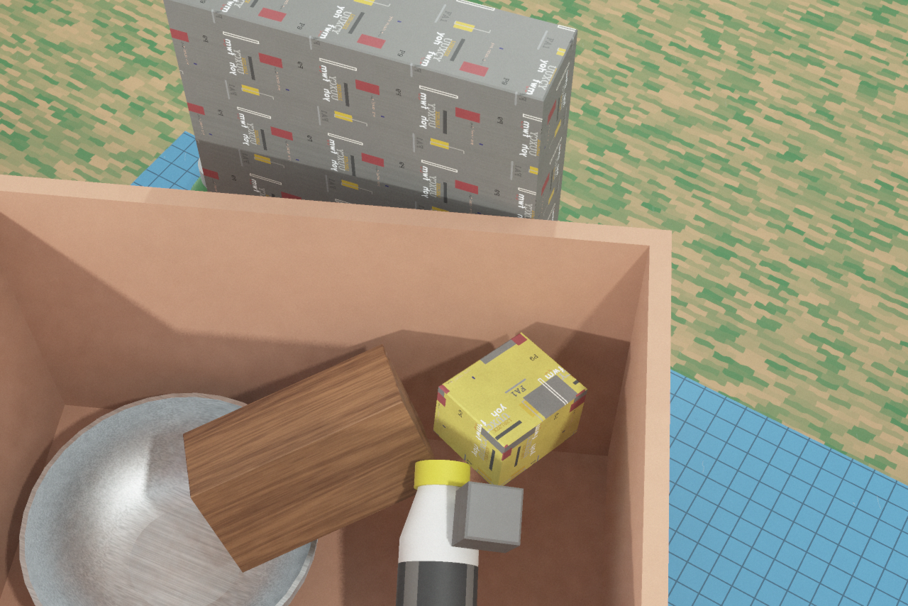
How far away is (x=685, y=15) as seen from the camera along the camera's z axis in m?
1.981

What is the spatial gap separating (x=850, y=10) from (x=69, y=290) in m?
1.563

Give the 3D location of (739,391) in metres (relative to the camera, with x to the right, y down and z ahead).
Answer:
(0.350, 0.108, 1.582)

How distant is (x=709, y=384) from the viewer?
158.8 centimetres

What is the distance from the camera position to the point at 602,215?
1747 millimetres

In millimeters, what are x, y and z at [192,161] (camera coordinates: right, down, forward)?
(-199, -108, 983)

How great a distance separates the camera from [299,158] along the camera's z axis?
69.9 centimetres

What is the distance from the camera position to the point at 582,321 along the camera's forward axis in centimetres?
71.3

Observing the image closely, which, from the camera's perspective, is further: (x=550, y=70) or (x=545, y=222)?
(x=545, y=222)

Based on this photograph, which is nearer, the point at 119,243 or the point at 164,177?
the point at 119,243

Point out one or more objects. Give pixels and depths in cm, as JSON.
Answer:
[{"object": "box", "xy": [508, 409], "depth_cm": 67.1}]

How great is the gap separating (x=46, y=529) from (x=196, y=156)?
336 mm

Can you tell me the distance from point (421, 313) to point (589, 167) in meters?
1.110

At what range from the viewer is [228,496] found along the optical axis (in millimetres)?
685

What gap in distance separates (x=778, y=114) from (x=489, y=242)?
129.7cm

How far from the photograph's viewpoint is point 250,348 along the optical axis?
30.36 inches

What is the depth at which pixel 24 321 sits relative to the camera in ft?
2.530

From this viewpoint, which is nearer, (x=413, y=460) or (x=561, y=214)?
(x=413, y=460)
